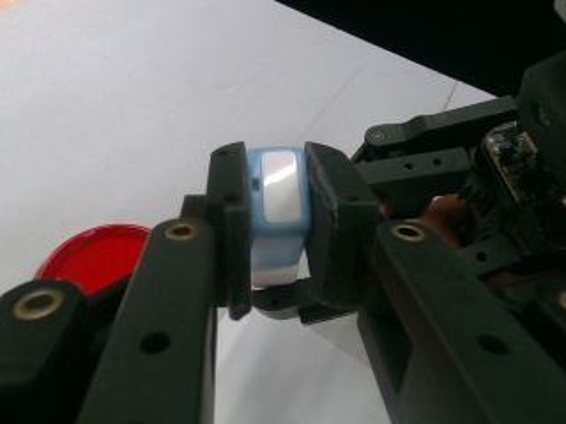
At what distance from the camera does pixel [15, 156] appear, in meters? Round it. around 0.23 meters
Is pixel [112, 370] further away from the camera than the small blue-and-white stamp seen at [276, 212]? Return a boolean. false
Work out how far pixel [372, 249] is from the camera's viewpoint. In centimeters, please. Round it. around 8 centimeters
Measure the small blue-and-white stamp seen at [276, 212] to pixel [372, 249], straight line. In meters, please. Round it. around 0.03 meters
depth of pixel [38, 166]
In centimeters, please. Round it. around 23 centimeters
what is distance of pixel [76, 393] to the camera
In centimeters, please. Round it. around 6 centimeters
